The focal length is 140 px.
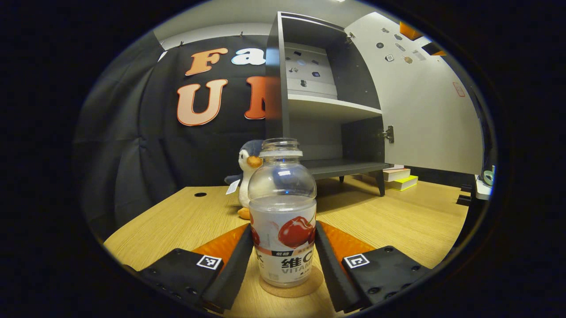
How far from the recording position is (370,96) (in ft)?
1.30

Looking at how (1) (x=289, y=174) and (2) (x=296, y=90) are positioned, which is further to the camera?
(2) (x=296, y=90)

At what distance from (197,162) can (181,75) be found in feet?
2.17

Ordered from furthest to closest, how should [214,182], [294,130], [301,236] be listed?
[214,182] → [294,130] → [301,236]

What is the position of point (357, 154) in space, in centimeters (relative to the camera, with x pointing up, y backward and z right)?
(3.3, -51.4, 31.0)

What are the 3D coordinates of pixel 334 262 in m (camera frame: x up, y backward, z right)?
(-0.077, -0.067, 0.035)

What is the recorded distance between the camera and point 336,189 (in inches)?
21.14

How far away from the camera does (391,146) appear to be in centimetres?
33.6

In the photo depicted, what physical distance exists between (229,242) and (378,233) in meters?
0.30

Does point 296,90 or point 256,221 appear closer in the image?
point 256,221

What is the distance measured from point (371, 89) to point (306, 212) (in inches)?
21.18

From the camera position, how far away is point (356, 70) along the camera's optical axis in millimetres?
418

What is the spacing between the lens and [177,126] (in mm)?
606

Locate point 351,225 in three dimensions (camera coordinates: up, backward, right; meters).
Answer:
(-0.172, -0.273, 0.166)

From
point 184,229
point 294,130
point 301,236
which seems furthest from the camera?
point 294,130

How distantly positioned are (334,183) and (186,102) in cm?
91.7

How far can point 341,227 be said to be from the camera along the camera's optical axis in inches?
10.82

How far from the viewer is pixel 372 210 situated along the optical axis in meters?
0.33

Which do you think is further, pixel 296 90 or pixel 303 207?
pixel 296 90

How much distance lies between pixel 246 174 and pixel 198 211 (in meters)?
0.23

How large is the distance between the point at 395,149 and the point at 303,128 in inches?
14.48

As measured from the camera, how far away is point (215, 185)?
68.6 centimetres

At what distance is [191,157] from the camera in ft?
2.12
